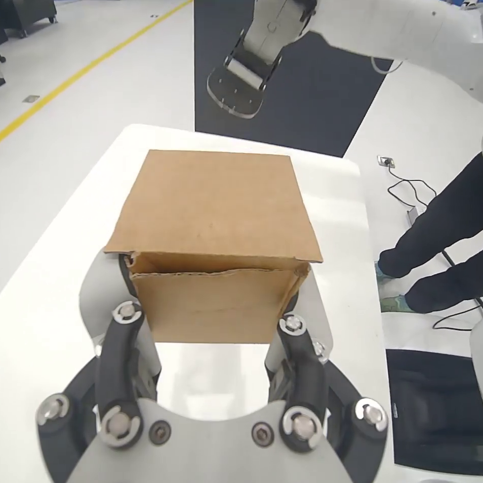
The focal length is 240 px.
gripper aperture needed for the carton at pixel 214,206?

roughly 84 mm

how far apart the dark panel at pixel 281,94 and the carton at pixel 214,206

They're about 1143 mm apart.

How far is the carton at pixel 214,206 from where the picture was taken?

109 mm.

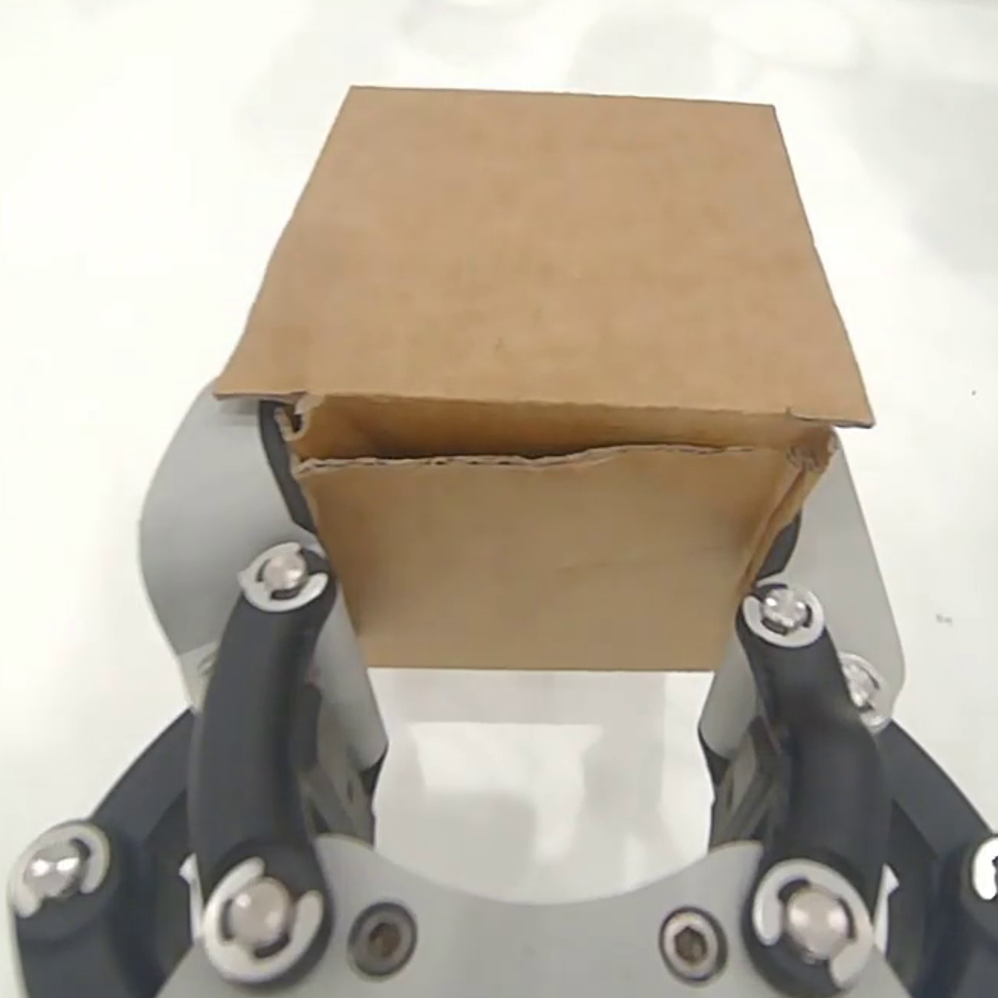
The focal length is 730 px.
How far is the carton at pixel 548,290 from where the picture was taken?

103 mm.

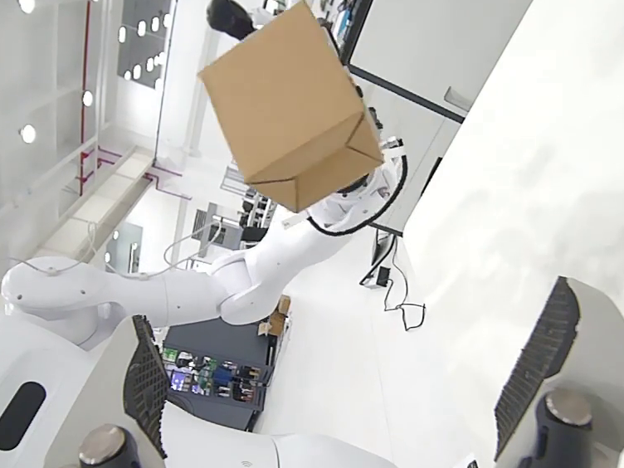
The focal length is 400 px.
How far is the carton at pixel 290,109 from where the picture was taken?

231 mm.

